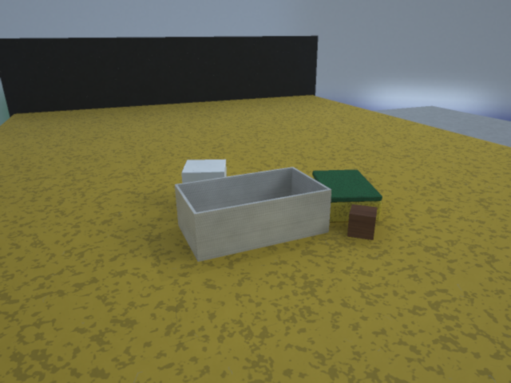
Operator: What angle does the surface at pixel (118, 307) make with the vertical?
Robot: about 90 degrees
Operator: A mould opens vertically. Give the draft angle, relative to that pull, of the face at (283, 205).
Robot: about 0 degrees
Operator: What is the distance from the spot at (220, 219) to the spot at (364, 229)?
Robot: about 13.8 centimetres
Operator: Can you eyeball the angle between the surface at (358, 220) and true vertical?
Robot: about 0 degrees
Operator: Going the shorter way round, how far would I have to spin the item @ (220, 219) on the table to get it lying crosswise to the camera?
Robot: about 23 degrees
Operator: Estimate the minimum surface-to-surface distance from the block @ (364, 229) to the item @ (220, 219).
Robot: about 1.8 centimetres
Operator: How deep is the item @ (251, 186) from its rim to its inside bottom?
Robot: about 4.3 centimetres
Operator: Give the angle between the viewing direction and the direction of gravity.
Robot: about 68 degrees
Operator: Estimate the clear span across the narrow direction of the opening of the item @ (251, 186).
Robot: about 7.2 centimetres
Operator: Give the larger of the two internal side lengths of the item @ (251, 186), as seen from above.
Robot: about 12.9 centimetres
